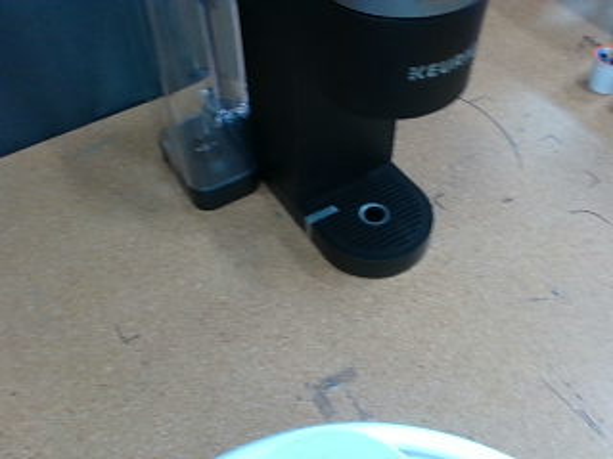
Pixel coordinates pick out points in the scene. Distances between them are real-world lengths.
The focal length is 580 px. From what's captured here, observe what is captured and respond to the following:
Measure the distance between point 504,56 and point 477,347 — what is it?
0.449 meters

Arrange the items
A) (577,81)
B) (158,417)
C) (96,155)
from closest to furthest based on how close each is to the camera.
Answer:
(158,417) < (96,155) < (577,81)

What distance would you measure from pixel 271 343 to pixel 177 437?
108mm

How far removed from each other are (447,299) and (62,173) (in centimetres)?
43.9

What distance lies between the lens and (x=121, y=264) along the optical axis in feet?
1.885

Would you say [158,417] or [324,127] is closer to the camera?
[158,417]

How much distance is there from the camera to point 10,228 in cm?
60.7

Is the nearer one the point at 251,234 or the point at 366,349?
the point at 366,349

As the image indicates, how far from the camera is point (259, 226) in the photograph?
1.984 feet

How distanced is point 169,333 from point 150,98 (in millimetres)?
352

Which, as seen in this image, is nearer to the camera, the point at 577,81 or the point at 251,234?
the point at 251,234

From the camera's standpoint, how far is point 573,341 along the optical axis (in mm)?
517

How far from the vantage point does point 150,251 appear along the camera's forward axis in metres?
0.585

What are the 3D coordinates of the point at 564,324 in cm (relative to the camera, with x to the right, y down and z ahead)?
(22.2, 8.5, 52.8)

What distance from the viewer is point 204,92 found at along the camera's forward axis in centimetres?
50.4

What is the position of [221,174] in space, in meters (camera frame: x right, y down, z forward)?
(-0.097, -0.056, 0.602)

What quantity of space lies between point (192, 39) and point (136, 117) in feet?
0.923

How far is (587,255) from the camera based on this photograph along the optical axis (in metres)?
0.577

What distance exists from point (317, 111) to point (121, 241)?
0.243m

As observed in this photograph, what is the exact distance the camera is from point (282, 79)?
1.583ft

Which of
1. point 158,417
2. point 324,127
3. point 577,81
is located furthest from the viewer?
point 577,81

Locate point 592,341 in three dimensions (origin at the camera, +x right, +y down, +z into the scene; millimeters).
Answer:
(242, 98, 517)

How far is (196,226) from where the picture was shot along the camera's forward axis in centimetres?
60.6
